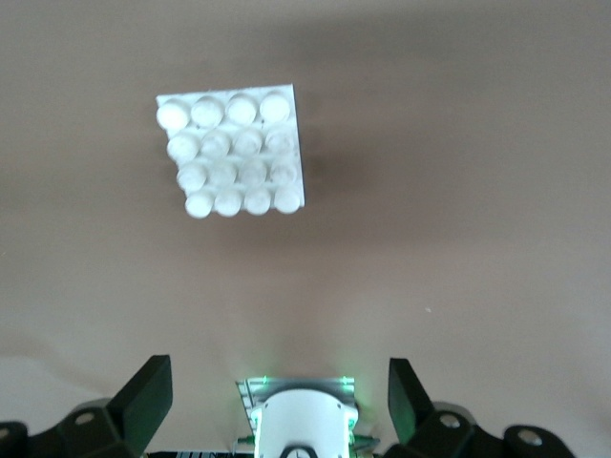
The distance from the camera to point (133, 337) is 56 cm.
The camera's distance to point (25, 403) is greater than its distance to point (20, 73) by 35 cm.
Point (553, 358) sits 55 cm from the camera.
